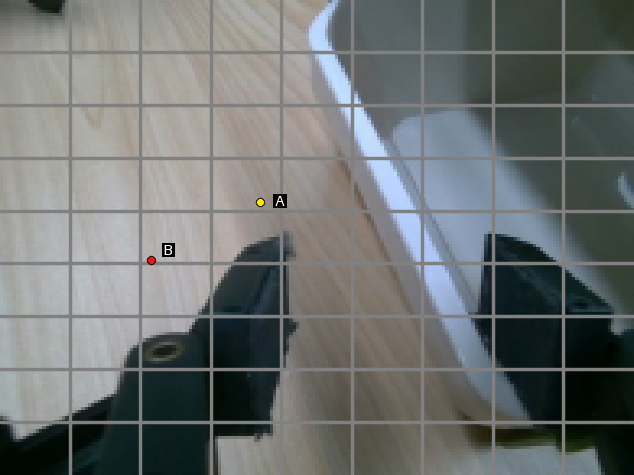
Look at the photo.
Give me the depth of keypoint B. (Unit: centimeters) 16.7 centimeters.
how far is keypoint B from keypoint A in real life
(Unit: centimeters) 4.7 centimeters.
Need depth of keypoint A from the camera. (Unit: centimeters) 18.2 centimeters.
